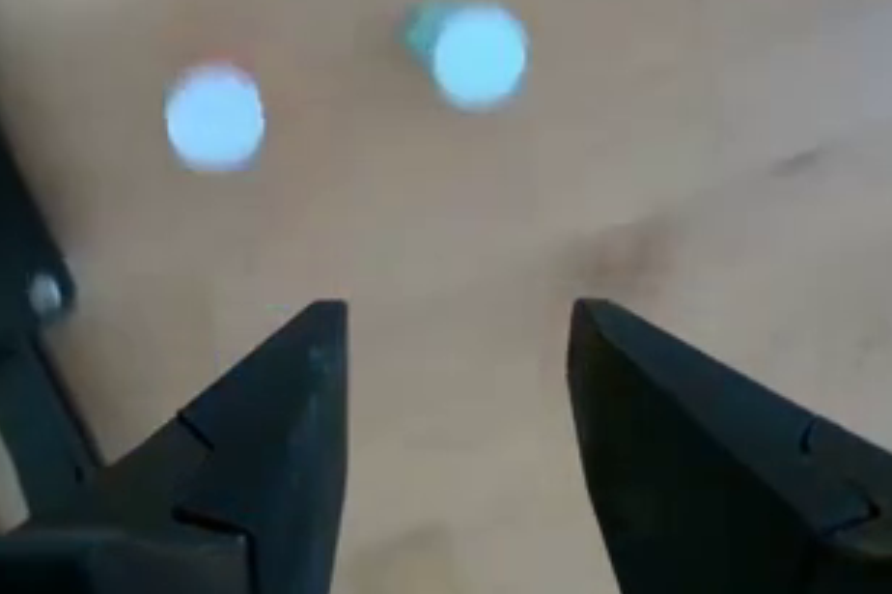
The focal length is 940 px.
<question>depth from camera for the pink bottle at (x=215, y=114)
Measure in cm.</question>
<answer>~25.9 centimeters</answer>
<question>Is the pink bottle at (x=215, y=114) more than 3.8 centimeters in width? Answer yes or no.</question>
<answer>no</answer>
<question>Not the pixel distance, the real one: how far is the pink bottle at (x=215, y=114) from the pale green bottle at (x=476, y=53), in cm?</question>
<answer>~7.4 centimeters</answer>
